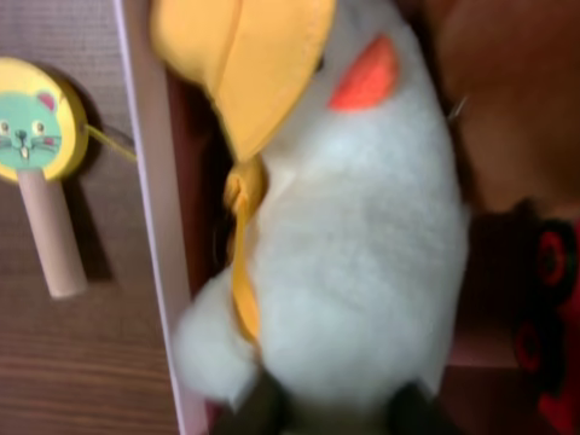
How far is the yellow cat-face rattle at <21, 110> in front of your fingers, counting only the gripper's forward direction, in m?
0.09m
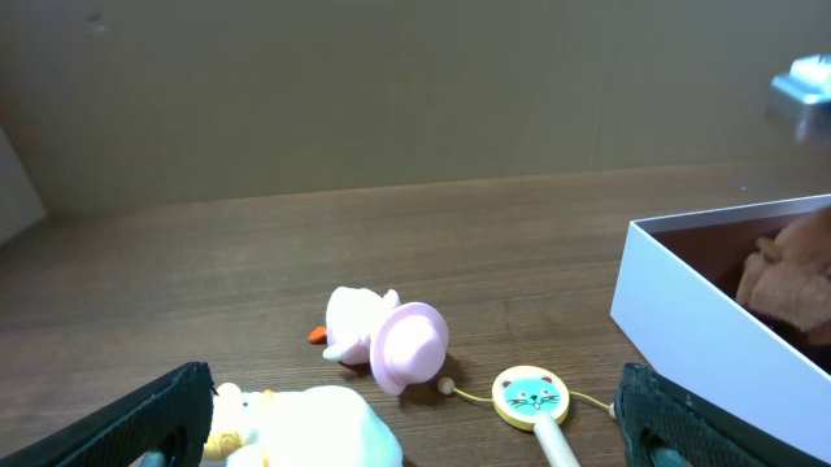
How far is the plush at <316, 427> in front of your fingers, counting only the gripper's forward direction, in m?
0.08m
